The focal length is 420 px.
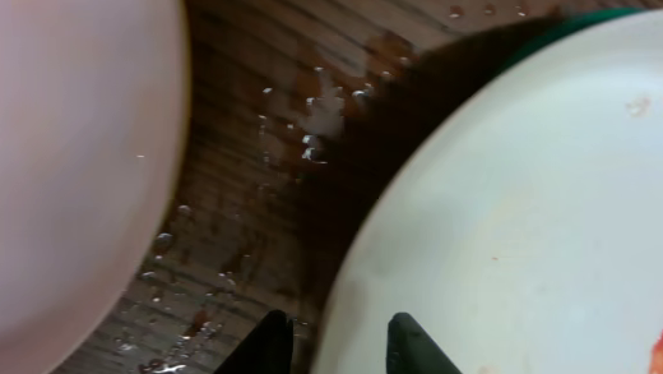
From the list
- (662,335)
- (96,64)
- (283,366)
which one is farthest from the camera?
(662,335)

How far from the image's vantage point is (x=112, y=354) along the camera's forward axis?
13.3cm

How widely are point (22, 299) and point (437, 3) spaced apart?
0.152m

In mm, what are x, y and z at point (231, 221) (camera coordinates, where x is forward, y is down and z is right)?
(130, 11, -31)

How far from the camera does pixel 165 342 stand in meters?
0.135

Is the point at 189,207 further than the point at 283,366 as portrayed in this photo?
Yes

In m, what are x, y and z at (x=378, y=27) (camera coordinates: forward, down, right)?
(0.125, -0.049, 0.014)

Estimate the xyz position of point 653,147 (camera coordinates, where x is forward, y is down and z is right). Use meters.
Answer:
(0.128, -0.013, 0.102)

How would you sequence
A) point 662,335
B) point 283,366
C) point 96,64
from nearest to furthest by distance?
point 283,366 → point 96,64 → point 662,335

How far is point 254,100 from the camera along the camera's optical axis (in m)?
0.125

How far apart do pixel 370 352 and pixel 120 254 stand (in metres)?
0.080

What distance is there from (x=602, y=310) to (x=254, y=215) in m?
0.125

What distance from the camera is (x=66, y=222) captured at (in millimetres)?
120

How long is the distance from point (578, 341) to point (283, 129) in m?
0.125

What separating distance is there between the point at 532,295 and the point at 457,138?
0.200ft

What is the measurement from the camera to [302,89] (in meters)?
0.126

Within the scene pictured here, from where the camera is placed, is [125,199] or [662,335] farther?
[662,335]

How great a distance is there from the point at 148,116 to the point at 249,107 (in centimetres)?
2.8

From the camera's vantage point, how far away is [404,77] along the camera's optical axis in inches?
5.06

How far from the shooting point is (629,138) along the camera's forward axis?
0.126 metres

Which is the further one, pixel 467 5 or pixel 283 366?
pixel 467 5

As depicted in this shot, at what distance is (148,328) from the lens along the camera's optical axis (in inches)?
5.25

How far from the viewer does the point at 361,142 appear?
0.131m
